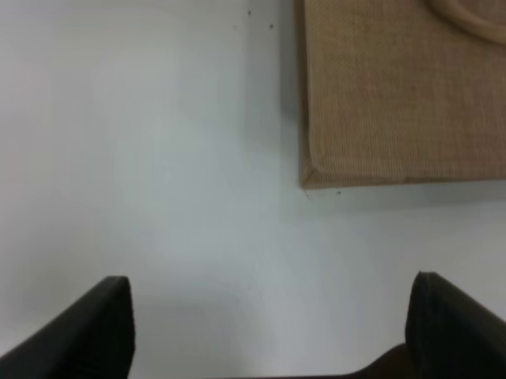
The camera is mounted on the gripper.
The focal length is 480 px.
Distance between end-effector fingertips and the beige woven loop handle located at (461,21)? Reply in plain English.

From the fingertips, the distance to the beige woven loop handle located at (461,21) comes to 0.348 m.

